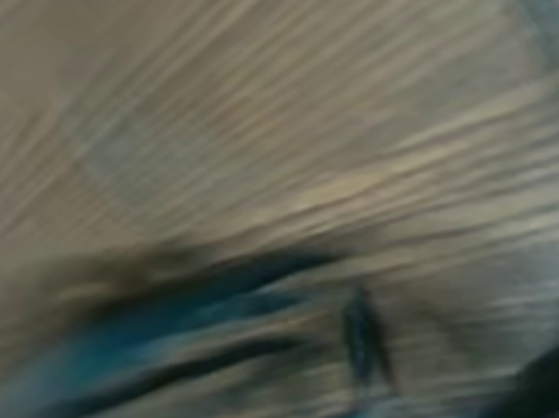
(1) In this picture, how far from the camera is the spot at x=405, y=167? No need to be exact.
Solution: 29 centimeters
(2) Need depth of the spot at x=39, y=169 from the camera. No need to be exact.
Solution: 48 centimeters
(3) From this vantage point, how far off is the spot at x=479, y=143? No need to be exact.
Solution: 27 centimeters
(4) Measure the straight-line distance from the spot at x=205, y=165 to the spot at x=46, y=331. No need to be exact.
Solution: 15 centimeters
(5) Along the viewing direction, how far away is the spot at x=205, y=165? No need to be exact.
Solution: 37 centimeters
(6) I need to know: is the spot at x=426, y=122 nearer the camera than the spot at x=557, y=231 is? Return a boolean.
Solution: false
(7) Checking: how far is the spot at x=46, y=331 from my camera right now? No need to be exact.
Solution: 44 centimeters
